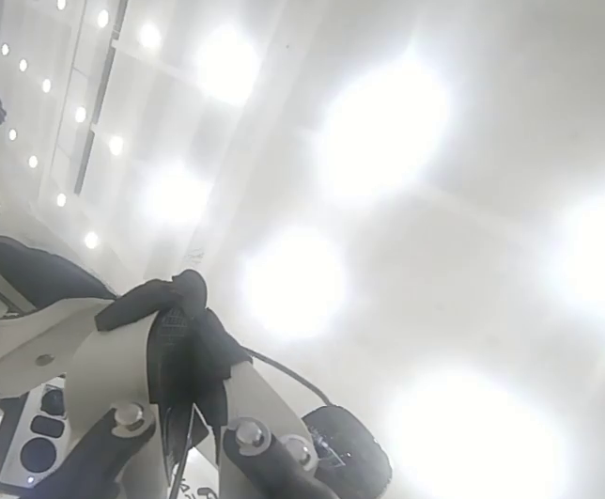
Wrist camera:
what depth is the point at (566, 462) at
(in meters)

The z-distance from the camera to the point at (566, 462) is 3.43 metres.

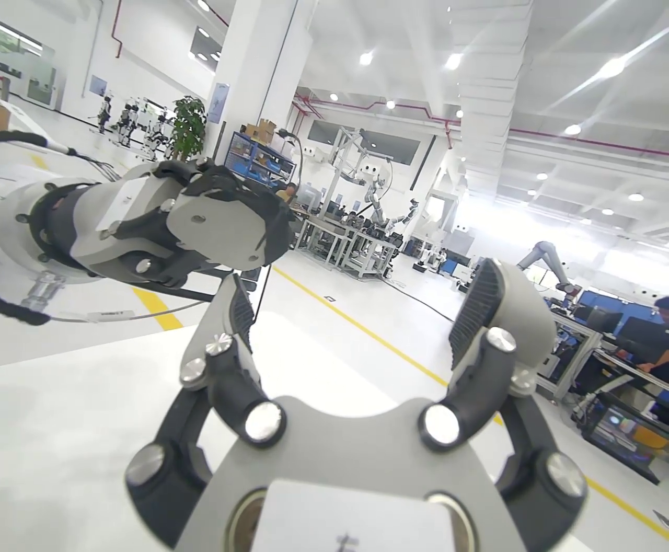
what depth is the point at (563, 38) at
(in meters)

The z-distance from the camera to the point at (563, 38) is 3.31 metres.

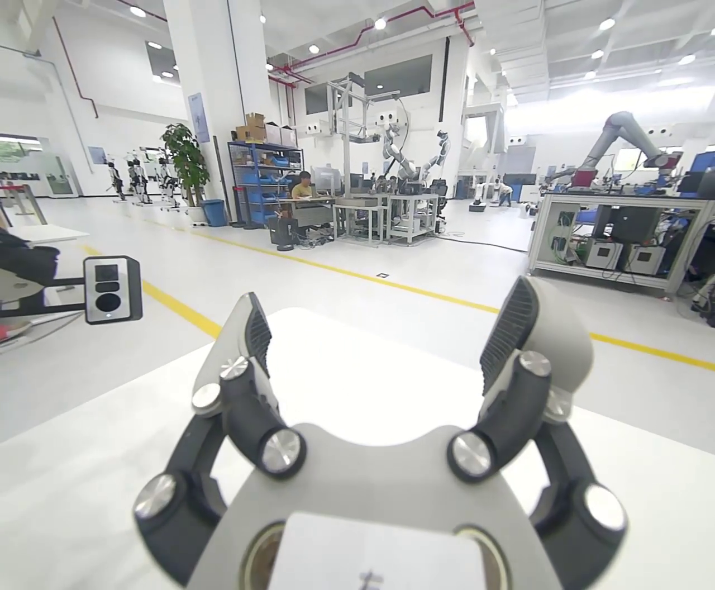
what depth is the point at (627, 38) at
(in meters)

The z-distance from the camera to the point at (627, 38) is 4.64 metres.

